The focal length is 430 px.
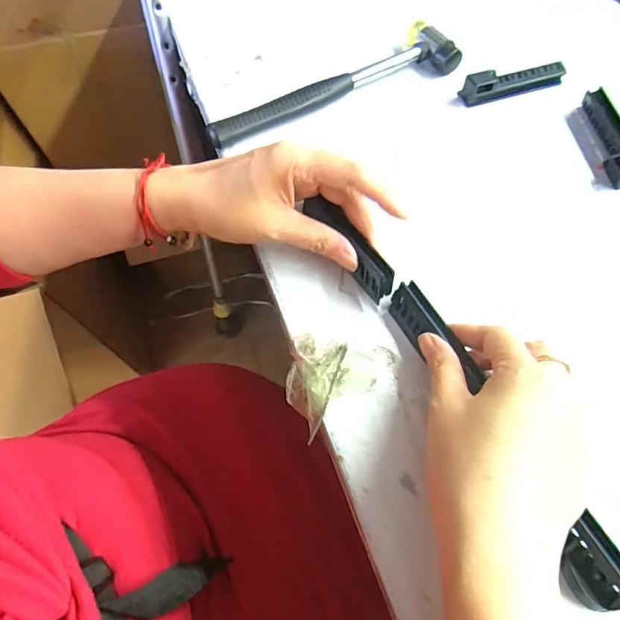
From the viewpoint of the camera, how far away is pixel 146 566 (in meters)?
0.307

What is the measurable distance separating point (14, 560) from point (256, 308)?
931 mm

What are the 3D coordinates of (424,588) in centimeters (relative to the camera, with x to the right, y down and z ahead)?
(5.8, 14.2, 21.8)

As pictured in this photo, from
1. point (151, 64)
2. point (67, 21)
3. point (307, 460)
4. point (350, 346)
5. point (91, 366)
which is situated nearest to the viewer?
point (350, 346)

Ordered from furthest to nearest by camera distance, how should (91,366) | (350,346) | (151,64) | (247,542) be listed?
1. (91,366)
2. (151,64)
3. (247,542)
4. (350,346)

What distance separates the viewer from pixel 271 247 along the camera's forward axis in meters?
0.314

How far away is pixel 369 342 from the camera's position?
0.273 metres

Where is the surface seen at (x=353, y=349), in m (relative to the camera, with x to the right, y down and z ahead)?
(0.028, 0.025, 0.273)

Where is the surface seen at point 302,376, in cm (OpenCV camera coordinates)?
(-0.5, 4.2, 26.9)

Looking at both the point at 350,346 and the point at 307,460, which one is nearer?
the point at 350,346

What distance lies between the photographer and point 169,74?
19.91 inches

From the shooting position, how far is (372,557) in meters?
0.224

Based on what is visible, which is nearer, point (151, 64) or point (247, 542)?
point (247, 542)

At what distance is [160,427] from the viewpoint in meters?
0.418

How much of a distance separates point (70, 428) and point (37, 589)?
0.254 metres

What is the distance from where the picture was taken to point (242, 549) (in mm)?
375

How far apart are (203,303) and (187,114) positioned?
69.3cm

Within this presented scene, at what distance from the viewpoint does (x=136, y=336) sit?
3.880 feet

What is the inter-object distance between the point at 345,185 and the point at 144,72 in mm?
553

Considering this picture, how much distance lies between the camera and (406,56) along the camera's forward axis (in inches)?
15.62

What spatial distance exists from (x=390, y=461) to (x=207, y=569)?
0.178 m

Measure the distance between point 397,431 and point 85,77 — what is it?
2.251 ft
